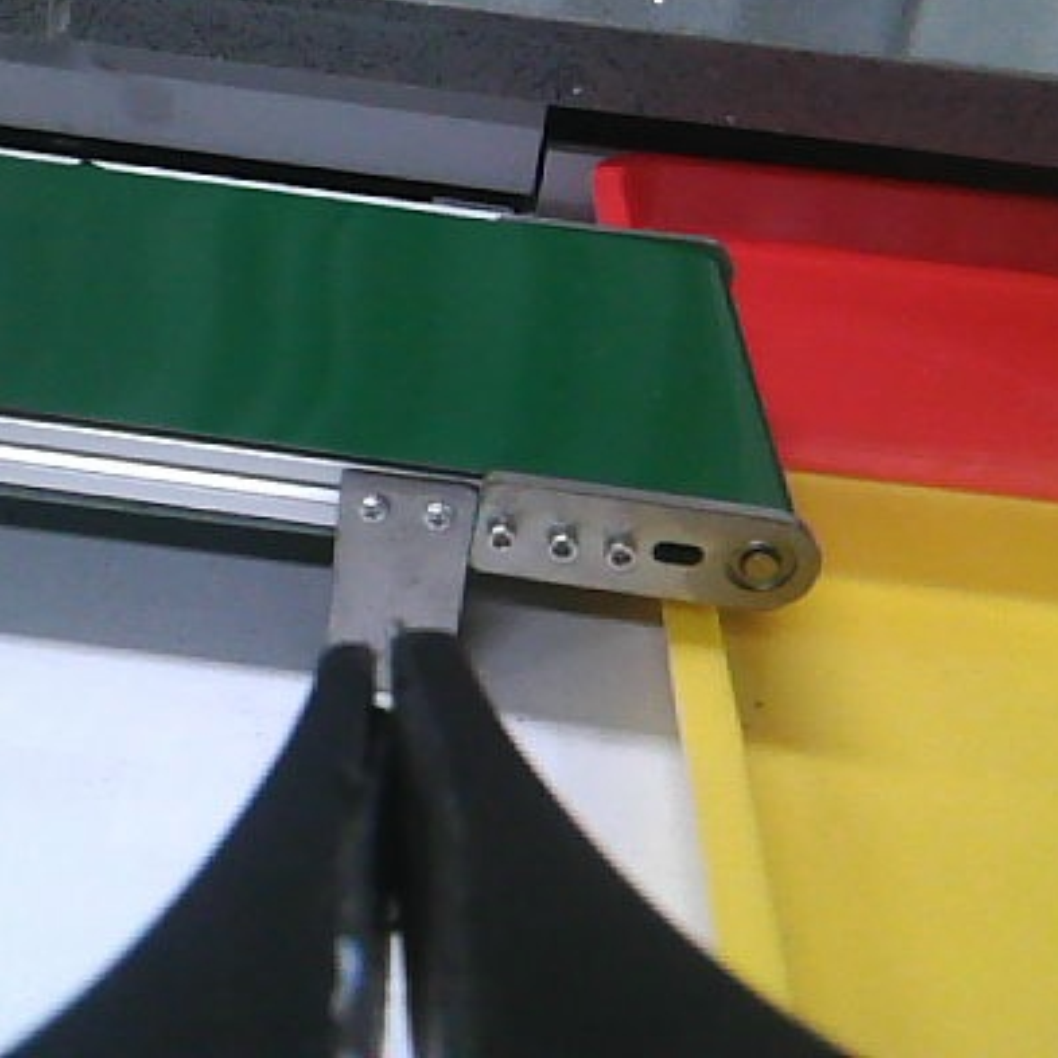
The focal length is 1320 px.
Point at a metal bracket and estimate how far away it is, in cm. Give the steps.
Position in the image: (405, 526)
Opposite edges: (336, 568), (465, 582)
Span in pixels = sqrt((465 - 336)^2 + (582 - 568)^2) = 130 px
Real span: about 3.2 cm
Depth = focal length * real span / span in pixels = 1320 * 3.2 / 130 = 32.5 cm
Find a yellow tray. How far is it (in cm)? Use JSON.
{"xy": [967, 760], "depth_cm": 34.3}
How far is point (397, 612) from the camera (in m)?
0.335
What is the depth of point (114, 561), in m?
0.383
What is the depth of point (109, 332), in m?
0.357
